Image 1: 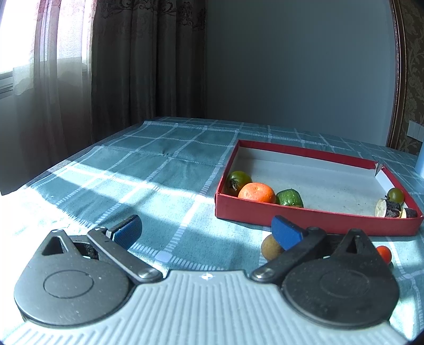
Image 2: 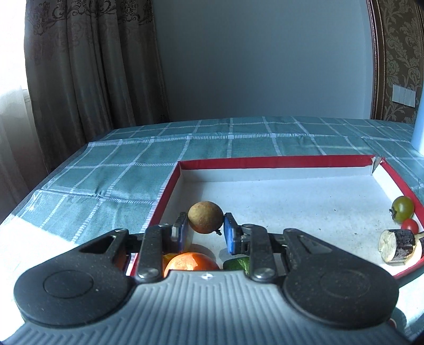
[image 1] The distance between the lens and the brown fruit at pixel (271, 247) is 6.2 inches.
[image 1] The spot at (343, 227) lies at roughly 7.0 inches from the camera.
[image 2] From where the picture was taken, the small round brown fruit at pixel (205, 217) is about 5.4 inches away.
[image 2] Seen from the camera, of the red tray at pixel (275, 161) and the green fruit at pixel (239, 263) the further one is the red tray.
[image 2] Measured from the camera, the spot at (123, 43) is 33.5 inches away.
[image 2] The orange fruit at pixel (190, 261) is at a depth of 5.3 inches.
